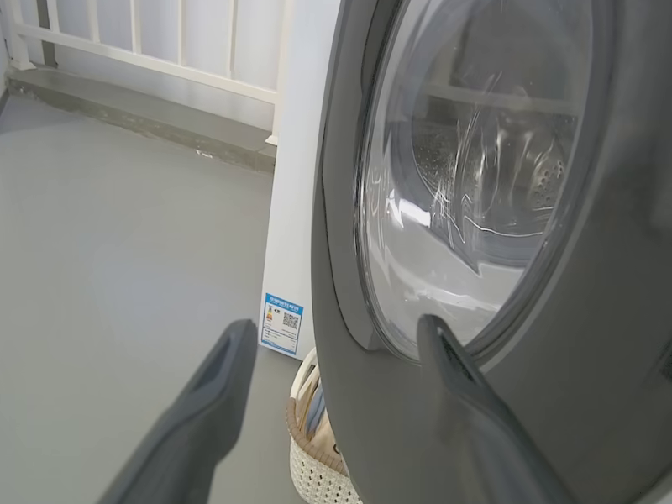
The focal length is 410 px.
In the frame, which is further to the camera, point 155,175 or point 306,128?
point 155,175

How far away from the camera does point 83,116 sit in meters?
1.518

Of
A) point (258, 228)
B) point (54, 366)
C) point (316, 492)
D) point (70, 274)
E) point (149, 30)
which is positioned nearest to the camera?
point (316, 492)

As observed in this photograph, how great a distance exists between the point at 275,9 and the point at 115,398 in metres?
1.173

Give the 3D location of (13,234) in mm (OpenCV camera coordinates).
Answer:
(-689, -36, 877)

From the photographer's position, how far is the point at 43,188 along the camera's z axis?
3.500ft

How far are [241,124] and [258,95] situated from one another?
0.655 feet

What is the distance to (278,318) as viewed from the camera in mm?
665

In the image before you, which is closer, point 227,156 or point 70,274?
point 70,274

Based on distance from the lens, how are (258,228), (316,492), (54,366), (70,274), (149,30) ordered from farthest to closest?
(149,30), (258,228), (70,274), (54,366), (316,492)

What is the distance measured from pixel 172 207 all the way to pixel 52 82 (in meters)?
0.863

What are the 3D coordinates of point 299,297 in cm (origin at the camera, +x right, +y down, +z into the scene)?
(-5.7, 7.2, 62.8)

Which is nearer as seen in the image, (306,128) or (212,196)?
(306,128)

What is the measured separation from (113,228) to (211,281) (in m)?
0.300

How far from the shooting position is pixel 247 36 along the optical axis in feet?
4.356

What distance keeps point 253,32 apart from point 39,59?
86.2 cm

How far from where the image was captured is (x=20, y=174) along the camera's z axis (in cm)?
111.1

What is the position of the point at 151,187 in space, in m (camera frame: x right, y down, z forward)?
(-0.529, -0.181, 1.187)

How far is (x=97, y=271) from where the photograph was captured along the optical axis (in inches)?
32.68

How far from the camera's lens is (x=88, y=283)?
2.606 feet

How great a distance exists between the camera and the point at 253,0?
4.171 ft

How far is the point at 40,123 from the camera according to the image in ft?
4.674

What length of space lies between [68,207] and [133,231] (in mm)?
192
